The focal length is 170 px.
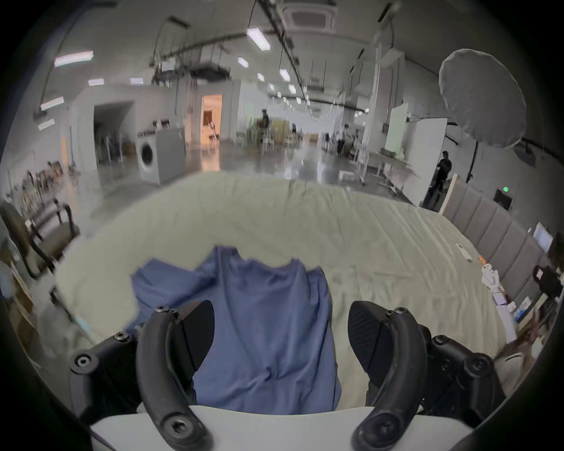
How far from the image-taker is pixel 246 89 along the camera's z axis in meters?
5.414

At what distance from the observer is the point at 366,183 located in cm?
319.5

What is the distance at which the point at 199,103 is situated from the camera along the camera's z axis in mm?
5407

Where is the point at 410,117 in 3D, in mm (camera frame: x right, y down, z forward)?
(3127, -2640, 2695)

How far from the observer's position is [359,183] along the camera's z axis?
3.136 m

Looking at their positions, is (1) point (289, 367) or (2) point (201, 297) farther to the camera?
(2) point (201, 297)

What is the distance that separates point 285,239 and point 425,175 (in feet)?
10.520

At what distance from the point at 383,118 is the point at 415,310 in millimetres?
6425

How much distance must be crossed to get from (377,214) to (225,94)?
24.920 ft

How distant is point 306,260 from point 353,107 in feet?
26.443

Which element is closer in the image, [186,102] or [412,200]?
[412,200]

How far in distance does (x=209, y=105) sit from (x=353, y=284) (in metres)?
8.167

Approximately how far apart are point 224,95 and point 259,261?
7.728 meters

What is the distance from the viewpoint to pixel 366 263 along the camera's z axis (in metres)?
0.434

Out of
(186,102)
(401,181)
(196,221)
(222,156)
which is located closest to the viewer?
(196,221)

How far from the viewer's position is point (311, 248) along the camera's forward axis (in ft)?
1.545

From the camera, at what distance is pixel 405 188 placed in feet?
9.516

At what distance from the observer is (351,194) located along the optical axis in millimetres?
944

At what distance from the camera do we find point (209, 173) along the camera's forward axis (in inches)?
39.64

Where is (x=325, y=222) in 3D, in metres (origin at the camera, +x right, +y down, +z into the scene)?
(0.161, -0.013, 0.604)

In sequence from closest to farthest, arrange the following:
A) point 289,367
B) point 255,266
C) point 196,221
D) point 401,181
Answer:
point 289,367, point 255,266, point 196,221, point 401,181

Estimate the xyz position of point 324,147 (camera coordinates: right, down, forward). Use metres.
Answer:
(1.852, -3.426, 6.658)
